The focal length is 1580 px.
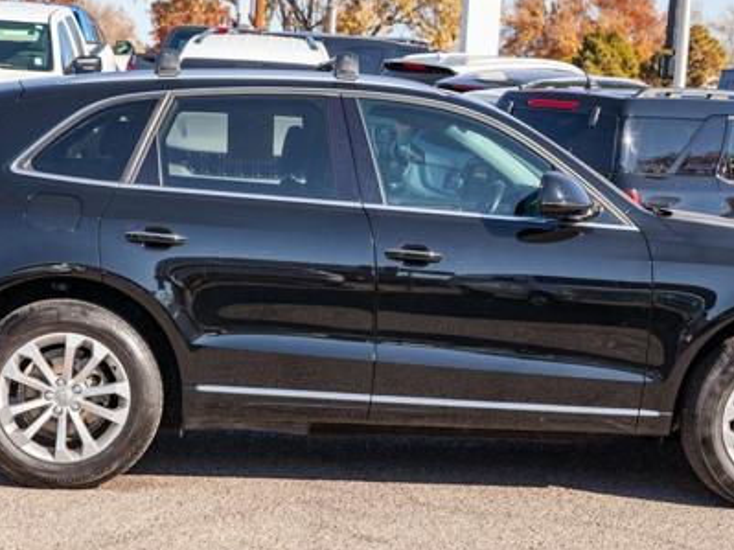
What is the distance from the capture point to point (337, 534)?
5.92 m

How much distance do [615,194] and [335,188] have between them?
3.90ft

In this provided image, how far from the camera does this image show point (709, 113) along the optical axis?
33.8ft

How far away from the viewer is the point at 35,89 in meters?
6.64

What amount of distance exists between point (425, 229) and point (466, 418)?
795 millimetres

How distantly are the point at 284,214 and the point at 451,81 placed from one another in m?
8.10

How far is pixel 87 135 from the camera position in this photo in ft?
21.4

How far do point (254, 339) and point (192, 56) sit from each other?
9.99 metres

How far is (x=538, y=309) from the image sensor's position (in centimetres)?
643

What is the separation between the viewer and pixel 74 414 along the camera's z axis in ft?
20.7

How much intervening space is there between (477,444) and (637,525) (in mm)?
1430

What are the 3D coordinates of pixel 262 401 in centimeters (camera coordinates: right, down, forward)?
(-42, 51, 639)

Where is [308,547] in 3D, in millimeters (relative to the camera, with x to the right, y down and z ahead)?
(-214, 991, 5737)

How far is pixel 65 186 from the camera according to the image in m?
6.44

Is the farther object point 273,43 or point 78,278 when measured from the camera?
point 273,43

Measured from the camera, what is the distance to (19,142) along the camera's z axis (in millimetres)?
6507

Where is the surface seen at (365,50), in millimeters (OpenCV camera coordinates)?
(-24, -2986, 21008)

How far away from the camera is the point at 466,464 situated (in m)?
7.16

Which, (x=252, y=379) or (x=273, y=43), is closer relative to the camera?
(x=252, y=379)

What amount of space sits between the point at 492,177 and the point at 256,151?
3.24 feet

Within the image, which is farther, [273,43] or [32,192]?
[273,43]
